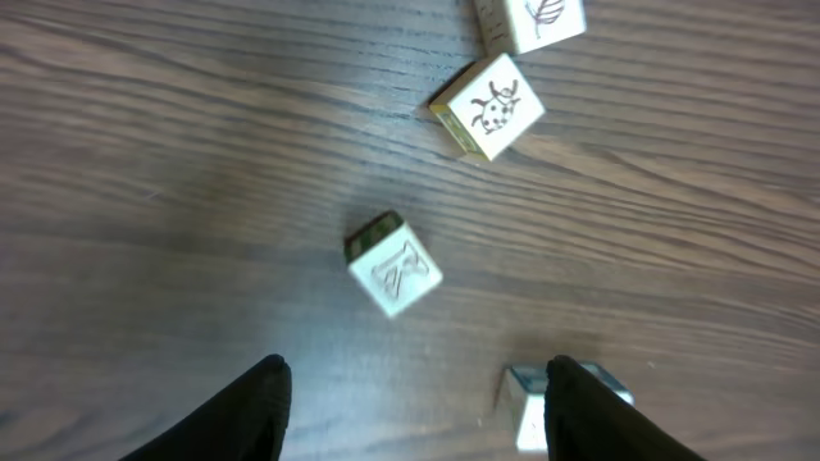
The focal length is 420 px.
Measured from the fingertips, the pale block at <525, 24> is 13.6 centimeters away.
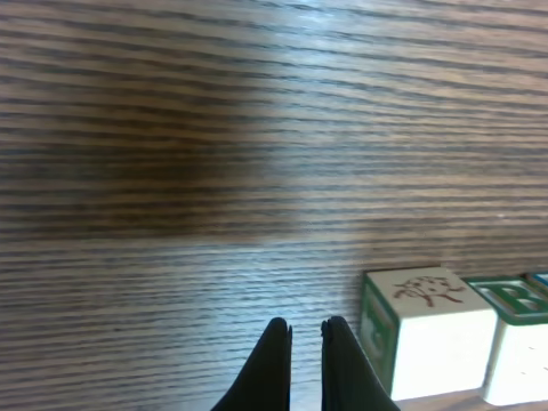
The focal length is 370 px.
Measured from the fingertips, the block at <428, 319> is 3.9 centimeters away.
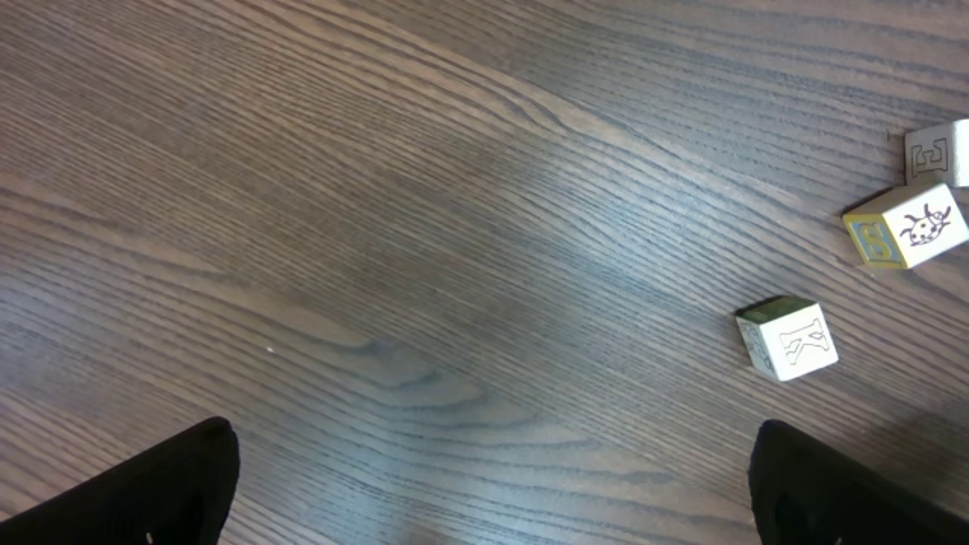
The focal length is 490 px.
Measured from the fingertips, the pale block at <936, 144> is 27.1 centimeters away.
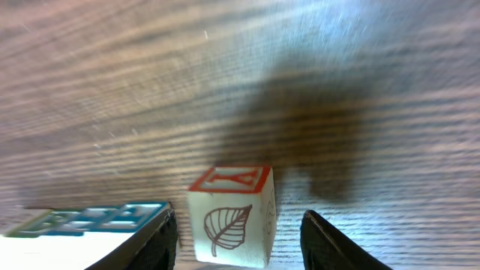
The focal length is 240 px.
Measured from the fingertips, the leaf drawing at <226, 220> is 1.0 centimeters away.
